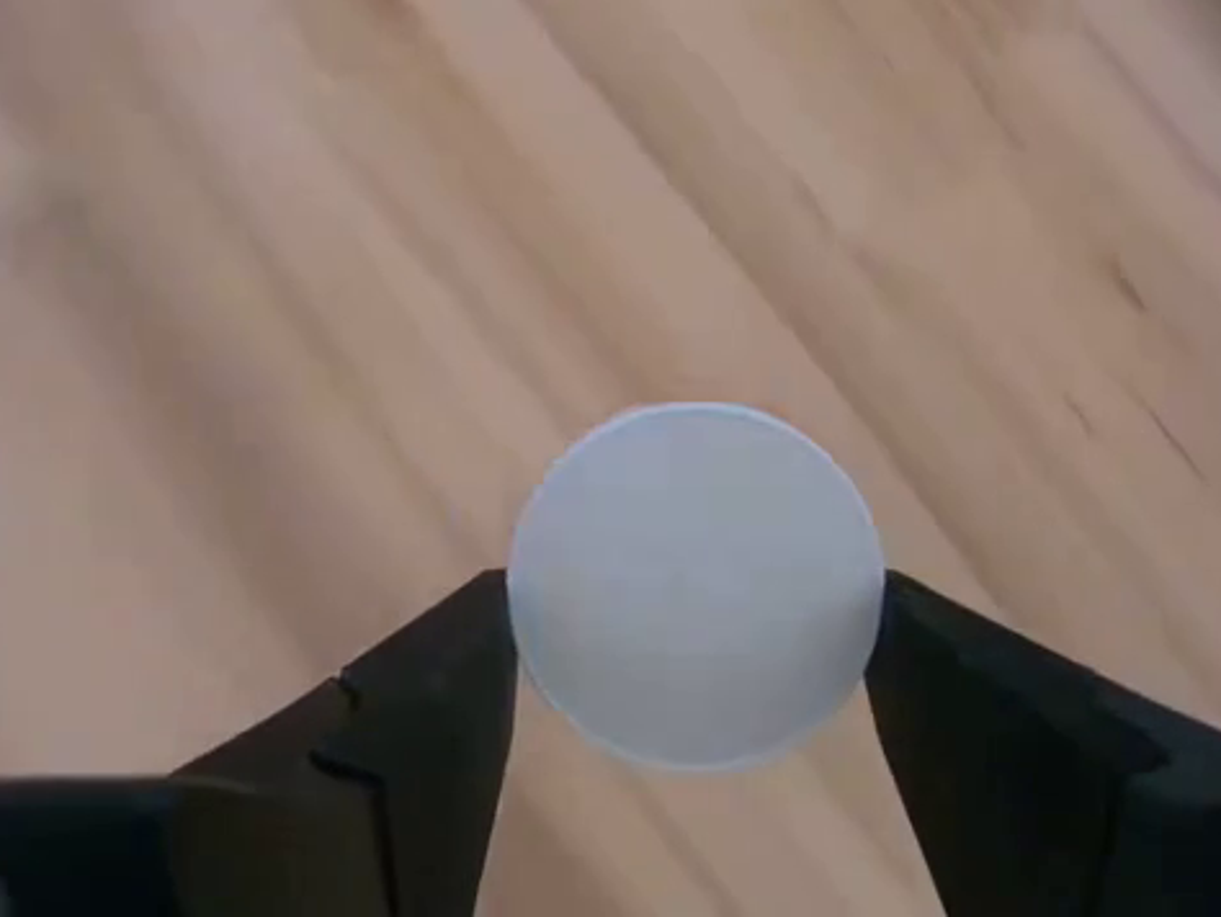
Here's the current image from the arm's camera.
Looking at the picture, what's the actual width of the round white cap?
4.4 centimetres.
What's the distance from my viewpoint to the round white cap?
9.8 centimetres.
